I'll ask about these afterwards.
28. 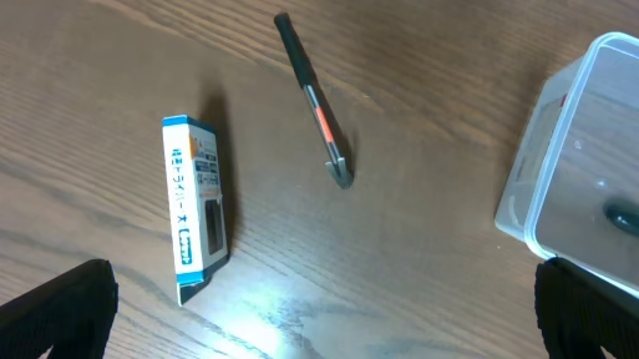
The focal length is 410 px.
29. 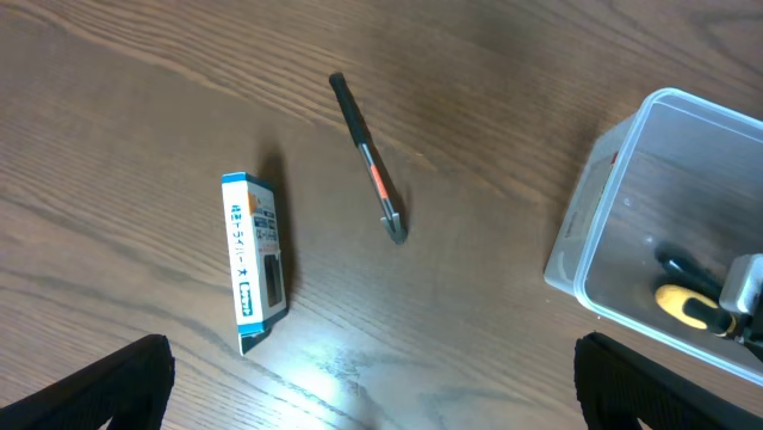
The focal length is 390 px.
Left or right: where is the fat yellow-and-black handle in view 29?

right

